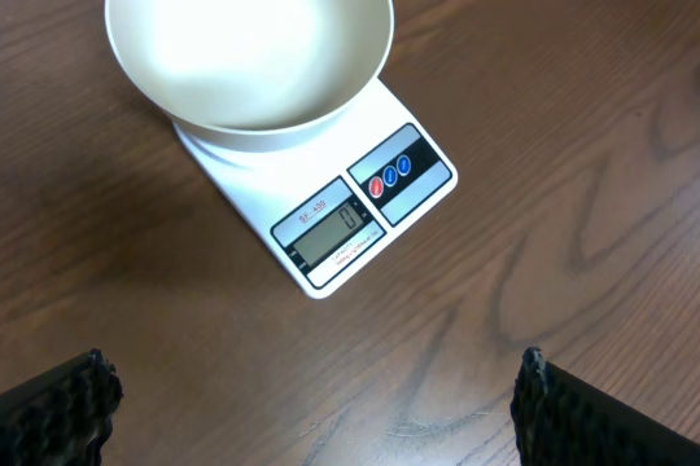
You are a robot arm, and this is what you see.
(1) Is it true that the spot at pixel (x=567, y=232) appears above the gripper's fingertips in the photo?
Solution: yes
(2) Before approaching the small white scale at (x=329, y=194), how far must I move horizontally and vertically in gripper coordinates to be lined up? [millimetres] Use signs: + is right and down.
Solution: [8, 38]
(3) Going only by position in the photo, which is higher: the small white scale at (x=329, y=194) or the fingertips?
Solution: the small white scale at (x=329, y=194)
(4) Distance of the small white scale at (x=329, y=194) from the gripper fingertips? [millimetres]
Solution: 221
